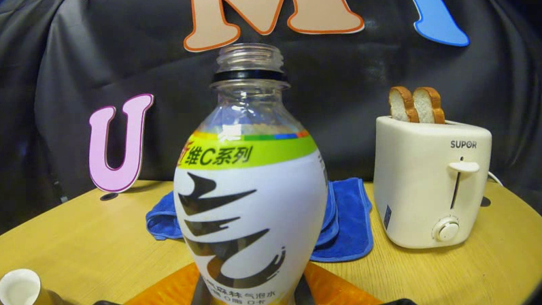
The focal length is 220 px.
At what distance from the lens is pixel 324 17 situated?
351mm

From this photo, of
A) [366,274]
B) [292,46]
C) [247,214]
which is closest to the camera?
[247,214]

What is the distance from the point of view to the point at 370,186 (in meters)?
0.417

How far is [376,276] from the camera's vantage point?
181 millimetres

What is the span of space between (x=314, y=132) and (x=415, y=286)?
1.173ft

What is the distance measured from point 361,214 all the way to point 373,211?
34mm

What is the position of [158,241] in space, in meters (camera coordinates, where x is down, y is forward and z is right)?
(0.150, 0.275, -0.169)

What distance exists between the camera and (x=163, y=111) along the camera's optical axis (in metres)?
0.507

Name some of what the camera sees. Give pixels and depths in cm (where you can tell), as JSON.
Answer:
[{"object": "blue towel", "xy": [347, 224], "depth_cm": 28.3}, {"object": "water bottle", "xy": [250, 216]}, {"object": "toaster", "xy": [430, 185], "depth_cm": 18.2}, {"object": "teacup", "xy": [24, 294]}]

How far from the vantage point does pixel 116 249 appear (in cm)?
24.4

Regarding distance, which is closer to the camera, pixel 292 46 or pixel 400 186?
pixel 400 186

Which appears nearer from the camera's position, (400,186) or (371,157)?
(400,186)

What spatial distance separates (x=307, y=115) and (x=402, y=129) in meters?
0.238

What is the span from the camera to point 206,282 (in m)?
0.087

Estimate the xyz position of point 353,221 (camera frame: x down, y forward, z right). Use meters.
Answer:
(0.110, 0.287, 0.122)

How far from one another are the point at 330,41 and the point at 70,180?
1166 mm

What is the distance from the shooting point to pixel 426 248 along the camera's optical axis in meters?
0.201

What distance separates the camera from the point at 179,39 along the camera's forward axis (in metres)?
0.429
